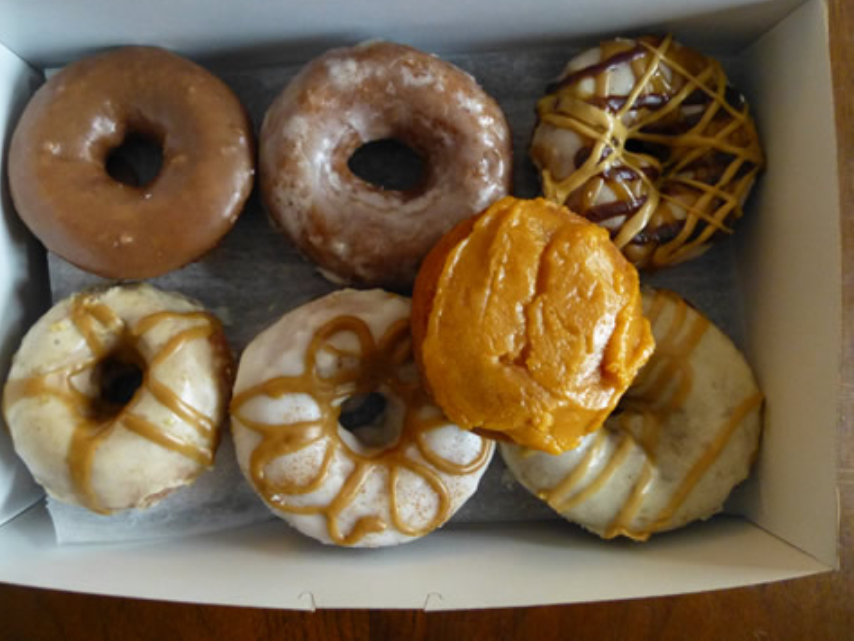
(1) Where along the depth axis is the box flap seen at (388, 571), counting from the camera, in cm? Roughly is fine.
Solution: Roughly 40 centimeters.
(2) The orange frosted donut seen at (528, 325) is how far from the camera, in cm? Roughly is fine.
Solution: It's 35 centimeters away.
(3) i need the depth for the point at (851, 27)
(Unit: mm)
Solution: Somewhere near 413 millimeters.
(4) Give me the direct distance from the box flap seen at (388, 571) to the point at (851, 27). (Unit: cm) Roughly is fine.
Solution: ~26 centimeters
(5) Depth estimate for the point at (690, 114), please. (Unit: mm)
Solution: About 420 millimeters from the camera.
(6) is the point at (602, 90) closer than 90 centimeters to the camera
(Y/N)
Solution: Y
